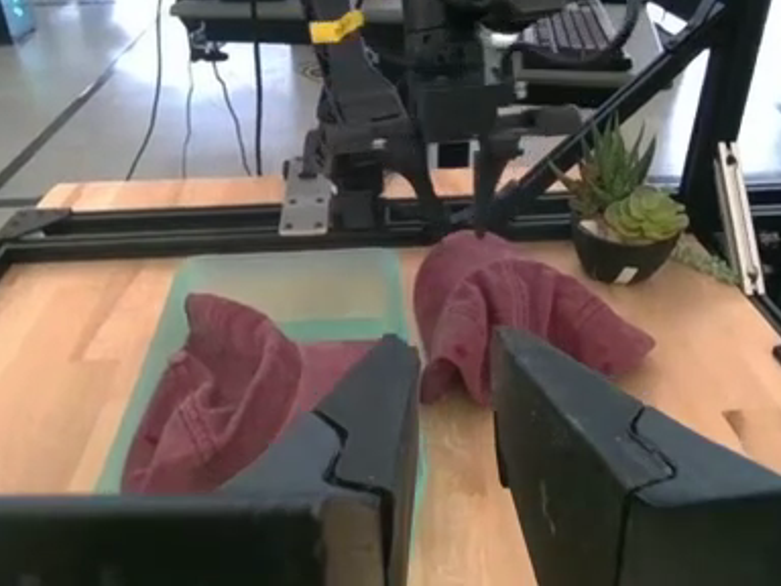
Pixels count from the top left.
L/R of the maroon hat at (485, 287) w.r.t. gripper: right
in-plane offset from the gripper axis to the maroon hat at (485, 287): right: 2.6 in, then down: 6.5 in
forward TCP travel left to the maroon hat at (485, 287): 15.0 in
